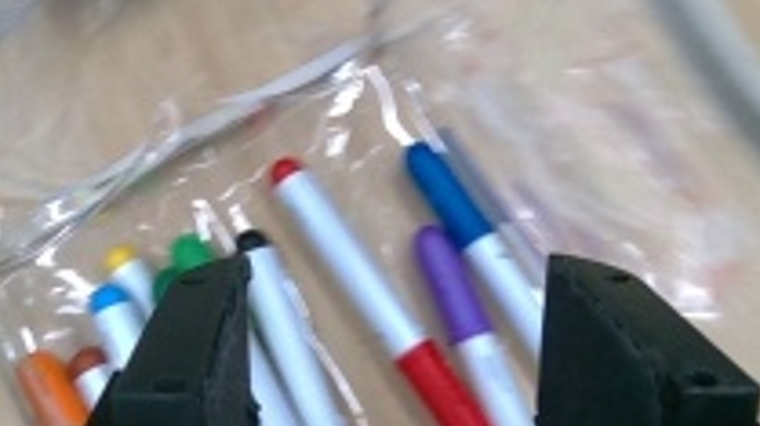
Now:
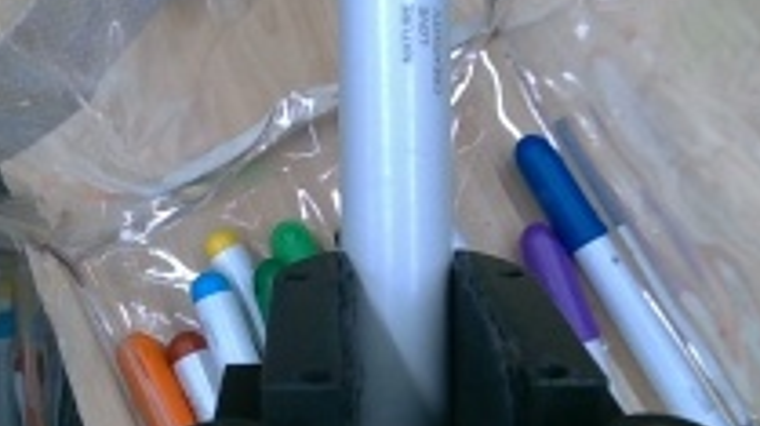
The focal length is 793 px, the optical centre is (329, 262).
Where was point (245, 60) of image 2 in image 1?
[138, 80]
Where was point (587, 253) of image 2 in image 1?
[475, 250]
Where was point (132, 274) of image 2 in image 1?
[34, 295]
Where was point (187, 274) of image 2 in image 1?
[85, 288]
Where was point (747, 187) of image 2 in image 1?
[620, 180]
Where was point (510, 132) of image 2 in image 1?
[398, 141]
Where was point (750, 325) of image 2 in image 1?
hidden
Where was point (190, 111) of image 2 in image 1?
[85, 131]
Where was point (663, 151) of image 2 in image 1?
[541, 150]
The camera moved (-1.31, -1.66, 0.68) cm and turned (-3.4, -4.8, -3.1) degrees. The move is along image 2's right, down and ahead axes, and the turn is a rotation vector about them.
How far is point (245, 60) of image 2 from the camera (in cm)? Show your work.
Match in image 1: (138, 80)
Lens distortion: small
Without the rotation = (138, 80) rotated by (3.4, 4.8, 3.1) degrees = (216, 25)
Parallax in y = 25 - 60 = -35 px
Pixels from centre = 25 - 262 = -237 px
Depth = (focal length * move down - pixels from centre * move ahead) / parallax = (793 * (-1.66) - (-237) * 0.68) / (-35) = (-1316.38 - (-161.16)) / (-35) = -1155.22 / (-35) = 33.0 cm
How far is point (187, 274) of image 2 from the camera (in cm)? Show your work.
Match in image 1: (85, 288)
Lens distortion: small
Without the rotation = (85, 288) rotated by (3.4, 4.8, 3.1) degrees = (156, 230)
Parallax in y = 230 - 274 = -44 px
Pixels from centre = 230 - 262 = -32 px
Depth = (focal length * move down - pixels from centre * move ahead) / parallax = (793 * (-1.66) - (-32) * 0.68) / (-44) = (-1316.38 - (-21.76)) / (-44) = -1294.62 / (-44) = 29.4 cm
